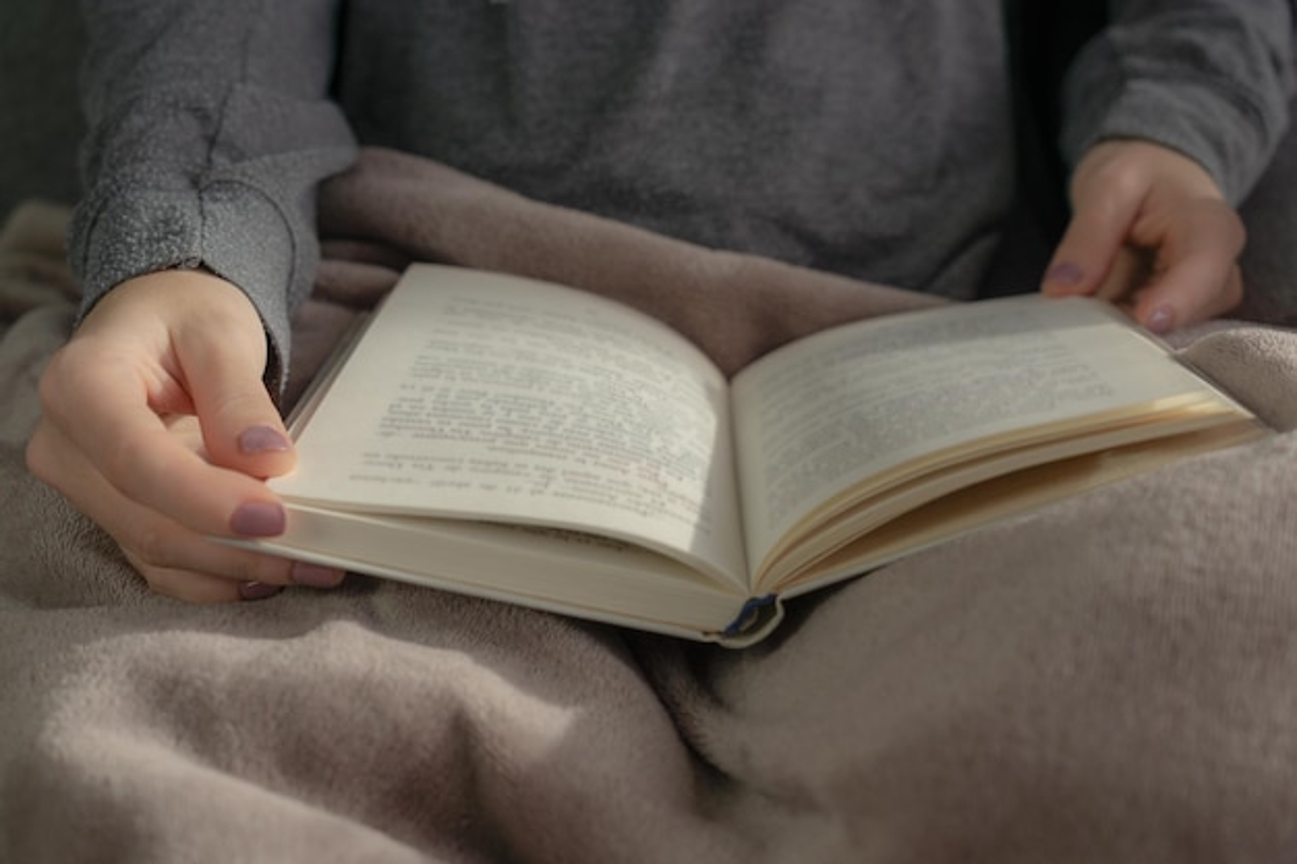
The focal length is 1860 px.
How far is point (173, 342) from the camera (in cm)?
50.8
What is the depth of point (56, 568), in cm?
49.4
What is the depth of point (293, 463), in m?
0.48
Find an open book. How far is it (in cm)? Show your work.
Position in the image: (705, 456)
Edges: (274, 481), (1244, 415)
Apparent span = √((1244 − 274)² + (481 − 415)²) = 972 px
Real span ≈ 26.0 cm
Depth = focal length × real span ÷ apparent span = 1860 × 26.0 ÷ 972 = 49.8 cm
